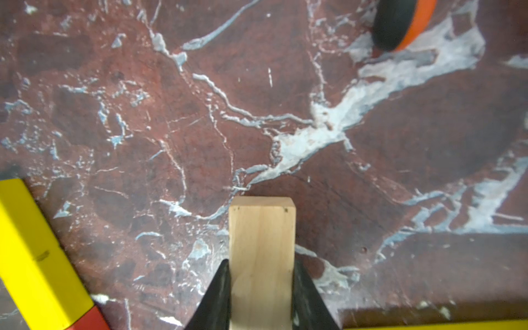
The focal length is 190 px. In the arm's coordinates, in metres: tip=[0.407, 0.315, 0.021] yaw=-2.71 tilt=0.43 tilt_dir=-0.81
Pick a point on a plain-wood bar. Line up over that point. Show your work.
Plain-wood bar: pixel (261, 229)
Where the gripper would land: (260, 267)
Offset right in the picture: about 0.002 m
Offset up in the picture: about 0.024 m
Picture right, in the arm's axes = (cos(yaw), sin(yaw)) = (cos(-2.71), sin(-2.71)) = (-0.908, -0.418)
Picture up, in the arm's axes = (-sin(yaw), cos(yaw)) = (0.418, -0.908)
Move = offset right * picture right + offset up * picture up = 0.002 * (-0.908, -0.418) + 0.024 * (0.418, -0.908) = (0.008, -0.023) m
New position = tip + move = (0.407, 0.315) + (0.008, -0.023) = (0.415, 0.292) m
Length of the move = sqrt(0.008^2 + (-0.023)^2) = 0.024 m
Lined up already (within 0.02 m)? 0.024 >= 0.02, so no
